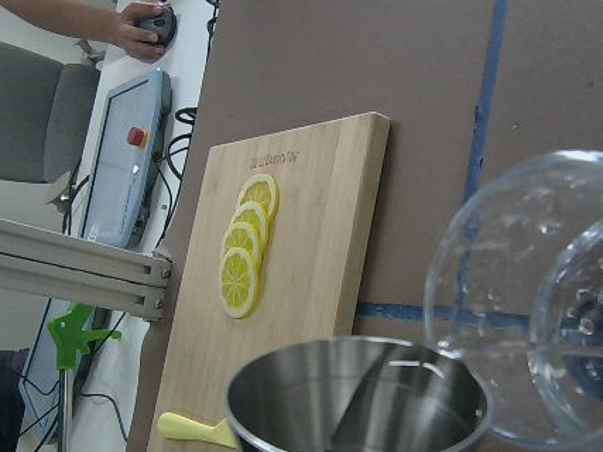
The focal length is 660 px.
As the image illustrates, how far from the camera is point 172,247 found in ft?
2.28

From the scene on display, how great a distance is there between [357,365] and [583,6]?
300 mm

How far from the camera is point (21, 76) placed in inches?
80.50

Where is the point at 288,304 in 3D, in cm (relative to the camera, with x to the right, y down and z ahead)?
(-1.0, 6.0, 50.0)

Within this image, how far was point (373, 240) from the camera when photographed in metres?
0.47

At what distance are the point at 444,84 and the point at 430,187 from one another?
0.241 ft

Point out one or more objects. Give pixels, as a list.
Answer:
- glass [598, 324]

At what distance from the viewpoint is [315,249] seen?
19.40 inches

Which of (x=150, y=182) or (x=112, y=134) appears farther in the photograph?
(x=112, y=134)

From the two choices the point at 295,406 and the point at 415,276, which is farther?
the point at 415,276

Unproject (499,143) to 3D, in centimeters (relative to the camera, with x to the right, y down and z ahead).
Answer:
(12.1, -5.0, 40.5)

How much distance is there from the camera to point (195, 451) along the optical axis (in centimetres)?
54.8

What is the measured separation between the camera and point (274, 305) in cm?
51.4

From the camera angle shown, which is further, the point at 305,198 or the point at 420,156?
the point at 305,198

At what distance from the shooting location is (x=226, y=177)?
624 millimetres

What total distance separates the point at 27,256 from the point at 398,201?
0.35 meters

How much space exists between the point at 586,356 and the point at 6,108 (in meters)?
2.09

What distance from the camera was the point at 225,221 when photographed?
60.6cm
